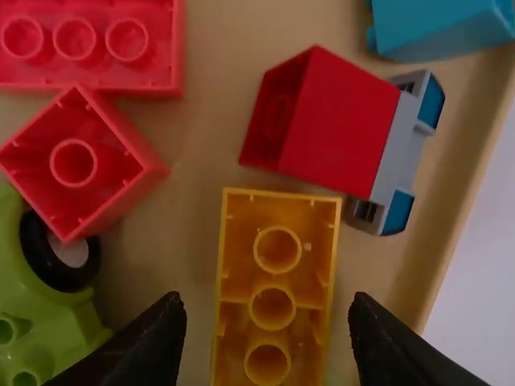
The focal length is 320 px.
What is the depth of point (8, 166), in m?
0.086
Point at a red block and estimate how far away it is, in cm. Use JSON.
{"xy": [338, 129], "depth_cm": 8.1}
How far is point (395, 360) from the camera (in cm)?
6.4
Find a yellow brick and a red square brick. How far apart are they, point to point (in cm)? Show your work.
Yellow brick: pixel (278, 277), depth ≈ 8.9 cm
Red square brick: pixel (77, 165), depth ≈ 9.2 cm
Difference across the image ≈ 6.7 cm
Depth difference = 9.2 − 8.9 = 0.3 cm
Distance = √(difference across the image² + depth difference²) = √(6.7² + 0.3²) = 6.7 cm
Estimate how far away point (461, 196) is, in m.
0.097
